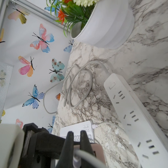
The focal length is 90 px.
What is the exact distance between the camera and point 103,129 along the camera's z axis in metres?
0.243

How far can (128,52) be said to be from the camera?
23.0 cm

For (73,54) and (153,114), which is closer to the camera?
(153,114)

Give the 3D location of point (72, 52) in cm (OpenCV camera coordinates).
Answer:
(-7.0, -17.3, 55.0)

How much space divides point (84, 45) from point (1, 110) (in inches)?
18.18

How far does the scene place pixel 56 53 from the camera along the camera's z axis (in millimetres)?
604

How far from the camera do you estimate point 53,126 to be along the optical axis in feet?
1.800

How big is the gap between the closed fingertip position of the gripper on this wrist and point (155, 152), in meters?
0.113

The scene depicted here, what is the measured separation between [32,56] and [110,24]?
50.4 centimetres

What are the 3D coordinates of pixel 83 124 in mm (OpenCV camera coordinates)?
(-3, 121, 303)

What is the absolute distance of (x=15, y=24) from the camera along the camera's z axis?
47.7 centimetres

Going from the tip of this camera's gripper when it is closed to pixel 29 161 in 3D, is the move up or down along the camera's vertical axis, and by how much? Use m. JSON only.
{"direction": "down", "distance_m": 0.028}

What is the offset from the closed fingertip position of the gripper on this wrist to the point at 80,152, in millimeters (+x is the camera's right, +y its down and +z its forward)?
(7, -3, -25)

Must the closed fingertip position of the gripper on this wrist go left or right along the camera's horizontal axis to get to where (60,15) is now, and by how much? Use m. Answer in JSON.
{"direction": "left", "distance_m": 0.041}

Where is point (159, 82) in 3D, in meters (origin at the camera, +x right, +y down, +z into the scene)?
(0.122, -0.002, 0.169)

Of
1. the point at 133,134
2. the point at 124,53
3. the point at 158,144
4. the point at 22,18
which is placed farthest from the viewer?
the point at 22,18

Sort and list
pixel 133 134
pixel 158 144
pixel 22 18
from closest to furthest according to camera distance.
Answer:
pixel 158 144
pixel 133 134
pixel 22 18

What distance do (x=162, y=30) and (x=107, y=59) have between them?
12.9cm

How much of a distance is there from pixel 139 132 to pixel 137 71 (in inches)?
4.29

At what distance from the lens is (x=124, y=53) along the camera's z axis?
23.9 cm

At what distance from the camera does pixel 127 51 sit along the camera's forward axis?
234 mm

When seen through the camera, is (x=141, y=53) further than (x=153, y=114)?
Yes

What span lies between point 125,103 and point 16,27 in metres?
0.631

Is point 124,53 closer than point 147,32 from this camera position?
No

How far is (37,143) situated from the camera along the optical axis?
0.108 meters

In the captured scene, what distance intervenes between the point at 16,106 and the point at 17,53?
29.2 centimetres

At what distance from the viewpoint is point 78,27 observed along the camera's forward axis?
0.252m
